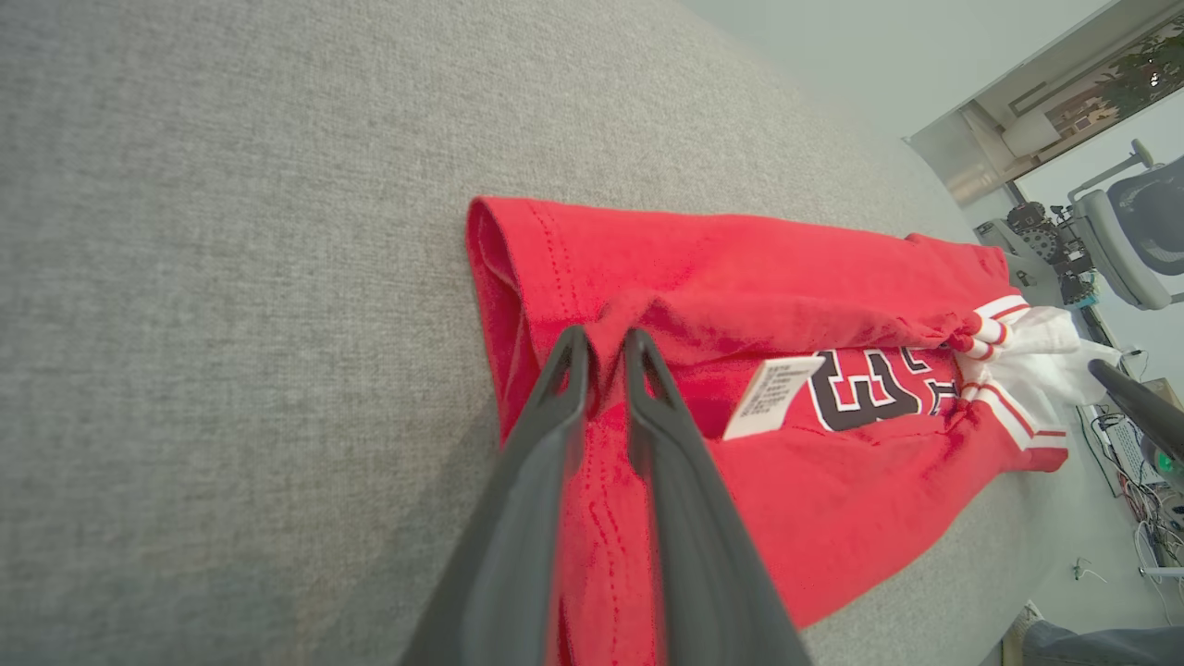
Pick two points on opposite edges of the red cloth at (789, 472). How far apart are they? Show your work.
Actual span ≈ 14.5 cm
Edges: (728, 216), (824, 615)
Span in pixels = √((824 − 728)² + (615 − 216)²) = 410 px
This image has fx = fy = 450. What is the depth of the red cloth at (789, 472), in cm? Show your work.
Distance = focal length × actual span ÷ span in pixels = 450 × 14.5 ÷ 410 = 15.9 cm
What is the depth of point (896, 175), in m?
0.420
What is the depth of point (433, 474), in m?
0.106
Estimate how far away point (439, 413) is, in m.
0.111
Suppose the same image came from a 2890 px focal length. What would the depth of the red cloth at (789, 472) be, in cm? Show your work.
Distance = focal length × actual span ÷ span in pixels = 2890 × 14.5 ÷ 410 = 102.2 cm
